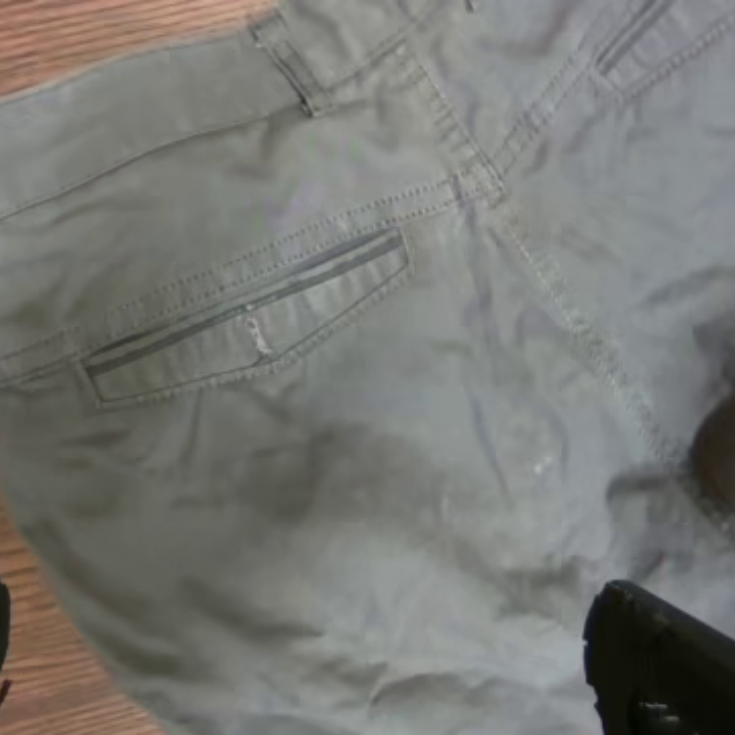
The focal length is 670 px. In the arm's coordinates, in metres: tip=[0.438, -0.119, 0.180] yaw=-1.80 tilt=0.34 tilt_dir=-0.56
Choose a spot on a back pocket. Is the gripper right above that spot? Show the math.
Back pocket: pixel (243, 337)
Going straight down, the gripper lands at: (250, 391)
Offset right in the image ≈ -0.002 m
Offset up in the image ≈ 0.022 m
Image right, in the arm's axes = (cos(yaw), sin(yaw)) = (cos(-1.80), sin(-1.80)) = (-0.227, -0.974)
Image up, in the arm's axes = (-sin(yaw), cos(yaw)) = (0.974, -0.227)
Move = offset right × image right + offset up × image up = -0.002 × (-0.227, -0.974) + 0.022 × (0.974, -0.227) = (0.022, -0.003) m
Goal = tip + move = (0.438, -0.119) + (0.022, -0.003) = (0.460, -0.122) m
Length of the move = √(0.022² + (-0.003)²) = 0.022 m
Lined up (within 0.02 m)? 0.022 ≥ 0.02, so no
